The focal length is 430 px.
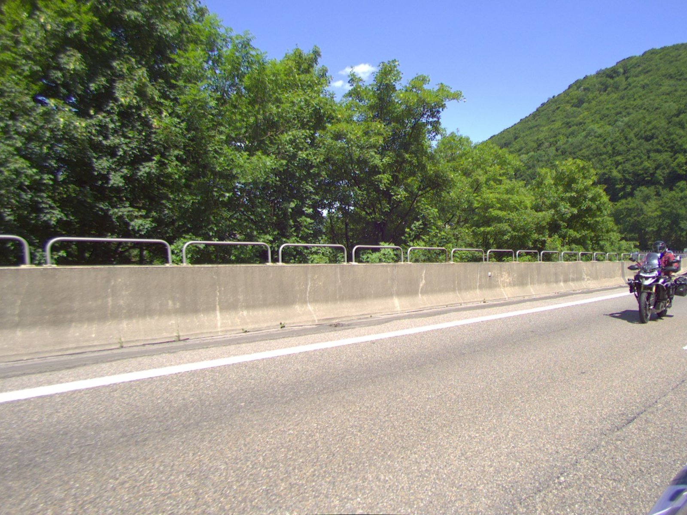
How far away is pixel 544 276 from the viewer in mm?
15512

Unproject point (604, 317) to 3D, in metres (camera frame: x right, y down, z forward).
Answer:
(6.09, 1.35, 9.73)

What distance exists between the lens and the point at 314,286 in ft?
29.4

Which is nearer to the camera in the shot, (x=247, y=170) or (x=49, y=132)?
(x=49, y=132)

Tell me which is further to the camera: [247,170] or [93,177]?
[247,170]

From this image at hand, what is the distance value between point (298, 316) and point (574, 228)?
1086 inches

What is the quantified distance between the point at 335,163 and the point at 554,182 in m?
21.1

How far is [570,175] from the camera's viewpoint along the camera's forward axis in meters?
30.8

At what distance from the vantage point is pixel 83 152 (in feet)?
33.7

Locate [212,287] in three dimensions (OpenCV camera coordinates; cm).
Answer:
(-229, 50, 758)

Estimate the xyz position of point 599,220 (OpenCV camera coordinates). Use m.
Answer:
(19.51, -2.69, 31.80)

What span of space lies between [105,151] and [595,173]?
32515 mm

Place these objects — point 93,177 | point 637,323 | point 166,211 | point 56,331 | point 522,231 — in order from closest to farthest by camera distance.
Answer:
1. point 56,331
2. point 637,323
3. point 93,177
4. point 166,211
5. point 522,231

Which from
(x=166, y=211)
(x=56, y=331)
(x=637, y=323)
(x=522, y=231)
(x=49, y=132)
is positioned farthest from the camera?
(x=522, y=231)

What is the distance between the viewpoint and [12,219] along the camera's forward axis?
9798 millimetres

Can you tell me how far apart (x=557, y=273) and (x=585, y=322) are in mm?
7989

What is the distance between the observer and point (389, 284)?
34.0 feet

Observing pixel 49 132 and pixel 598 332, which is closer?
pixel 598 332

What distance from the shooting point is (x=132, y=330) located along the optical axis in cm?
670

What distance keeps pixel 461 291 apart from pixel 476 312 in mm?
1784

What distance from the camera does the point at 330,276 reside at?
365 inches

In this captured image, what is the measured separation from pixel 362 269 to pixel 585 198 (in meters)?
28.6

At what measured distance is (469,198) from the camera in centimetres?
2634
